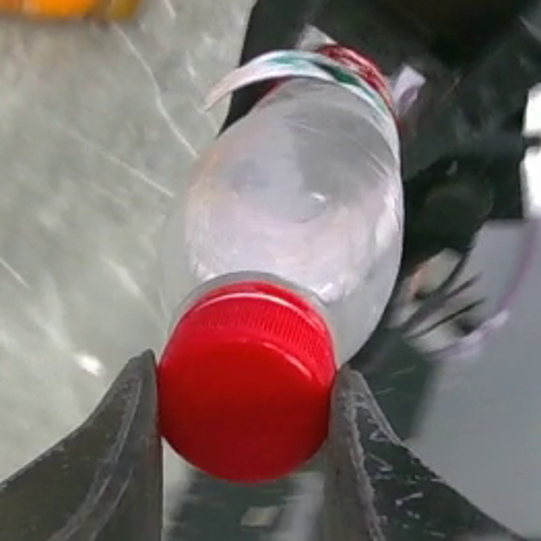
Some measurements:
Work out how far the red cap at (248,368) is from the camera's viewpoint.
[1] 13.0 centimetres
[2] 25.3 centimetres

1

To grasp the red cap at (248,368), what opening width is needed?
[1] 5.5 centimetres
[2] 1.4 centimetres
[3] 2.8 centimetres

3

